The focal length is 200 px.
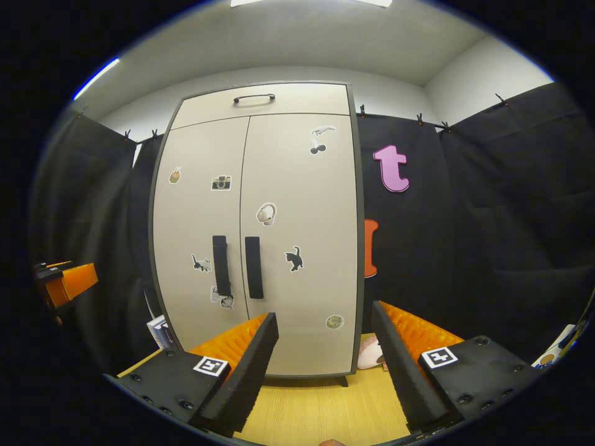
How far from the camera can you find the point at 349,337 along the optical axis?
422 mm

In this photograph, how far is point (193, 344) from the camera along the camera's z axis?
428mm

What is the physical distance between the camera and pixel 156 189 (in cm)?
45.3

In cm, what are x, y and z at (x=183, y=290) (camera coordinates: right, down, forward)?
(-30.8, 19.8, 43.5)

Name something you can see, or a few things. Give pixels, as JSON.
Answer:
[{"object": "floor", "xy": [318, 415]}]

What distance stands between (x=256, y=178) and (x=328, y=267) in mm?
284

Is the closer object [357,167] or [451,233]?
[357,167]

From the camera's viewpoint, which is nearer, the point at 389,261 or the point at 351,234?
the point at 351,234

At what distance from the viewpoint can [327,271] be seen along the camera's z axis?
42.9cm

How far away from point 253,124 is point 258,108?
0.223 feet

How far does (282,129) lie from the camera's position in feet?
1.498

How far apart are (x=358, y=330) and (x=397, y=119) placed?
1.253 meters

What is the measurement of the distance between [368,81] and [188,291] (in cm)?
199.4

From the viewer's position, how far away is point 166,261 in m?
0.439

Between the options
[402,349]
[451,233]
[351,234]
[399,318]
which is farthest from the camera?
[451,233]

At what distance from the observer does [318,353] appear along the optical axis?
424 millimetres

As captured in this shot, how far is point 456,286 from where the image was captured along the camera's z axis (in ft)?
2.483

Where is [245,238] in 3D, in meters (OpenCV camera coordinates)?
(-0.110, 0.037, 0.406)
